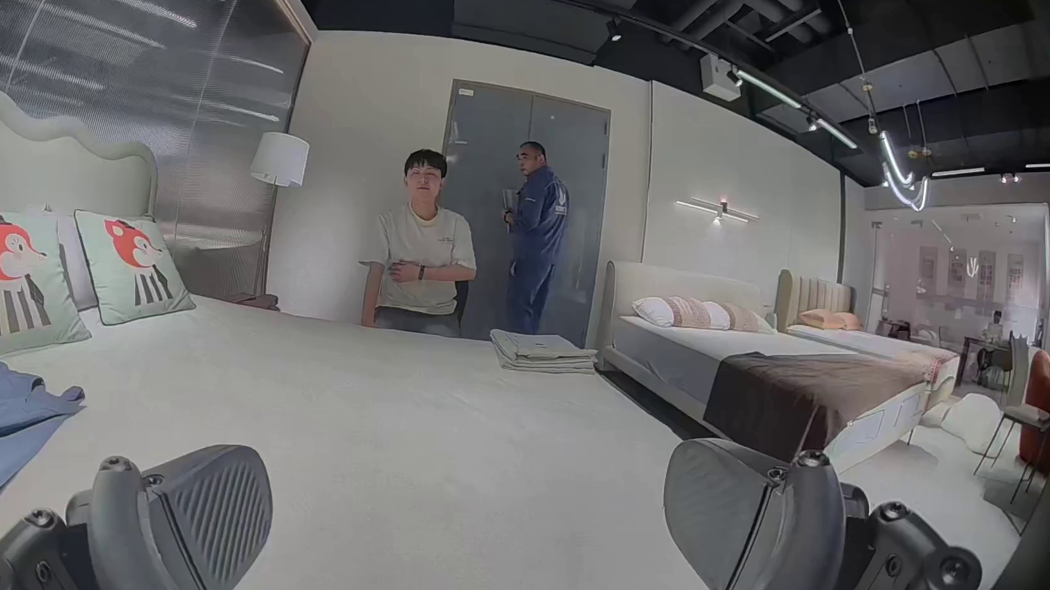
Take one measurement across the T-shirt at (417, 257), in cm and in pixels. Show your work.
True span ≈ 44.6 cm
Edges: (370, 250), (475, 266)
Span in the image = sqrt((475 - 370)^2 + (266 - 250)^2) = 106 px
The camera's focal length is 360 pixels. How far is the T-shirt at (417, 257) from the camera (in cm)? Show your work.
Depth = focal length * true span / span in the image = 360 * 44.6 / 106 = 151.5 cm
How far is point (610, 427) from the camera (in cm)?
66.4
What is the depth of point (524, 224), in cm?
226.4
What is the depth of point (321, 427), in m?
0.53
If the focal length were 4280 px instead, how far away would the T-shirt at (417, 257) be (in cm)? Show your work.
Depth = focal length * true span / span in the image = 4280 * 44.6 / 106 = 1800.8 cm
